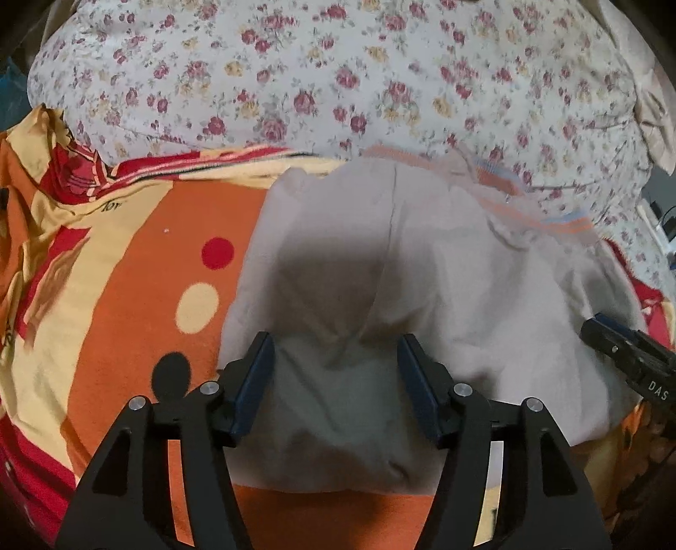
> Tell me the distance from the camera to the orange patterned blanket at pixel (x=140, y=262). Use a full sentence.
The z-distance from the camera to the orange patterned blanket at pixel (x=140, y=262) is 16.9 cm.
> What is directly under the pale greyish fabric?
An orange patterned blanket
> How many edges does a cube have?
12 edges
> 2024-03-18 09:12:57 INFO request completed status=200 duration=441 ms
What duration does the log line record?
441 ms
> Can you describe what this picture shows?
Two black gripper jaws reach toward a pale greyish piece of fabric lying on a colourful blanket, with a flowery cloth behind it.
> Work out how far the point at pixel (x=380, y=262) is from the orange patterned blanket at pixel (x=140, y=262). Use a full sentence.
The Euclidean distance from the point at pixel (x=380, y=262) to the orange patterned blanket at pixel (x=140, y=262) measures 18.6 cm.
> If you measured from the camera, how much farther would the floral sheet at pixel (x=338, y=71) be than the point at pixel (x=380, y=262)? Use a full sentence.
Behind the point at pixel (x=380, y=262), at a greater camera distance, sits the floral sheet at pixel (x=338, y=71), by 9.1 cm.
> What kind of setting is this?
It looks like a soft surface covered with bedding, such as a bed.
